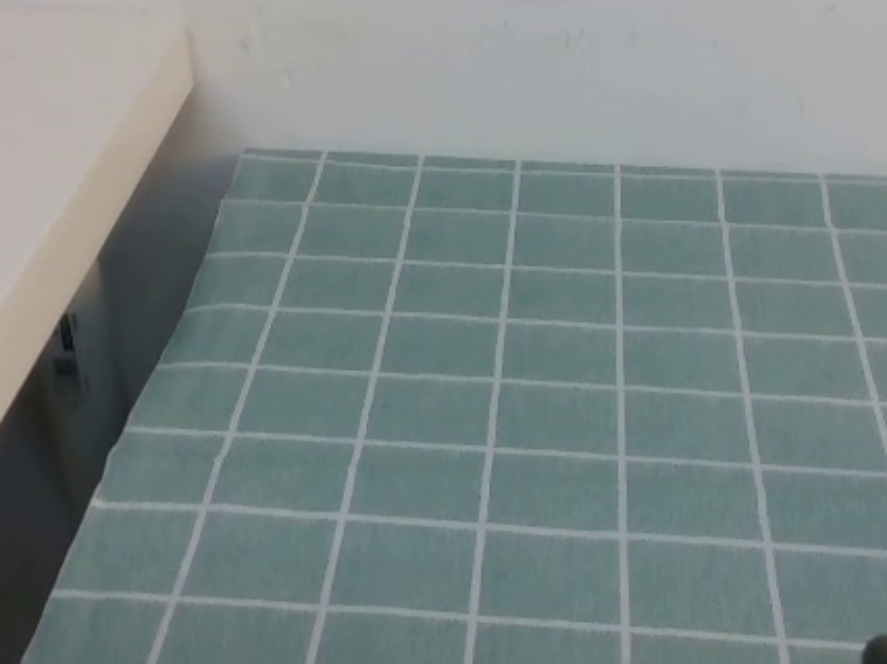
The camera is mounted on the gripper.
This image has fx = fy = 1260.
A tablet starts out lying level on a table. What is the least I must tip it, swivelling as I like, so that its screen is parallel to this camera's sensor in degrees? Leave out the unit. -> 53
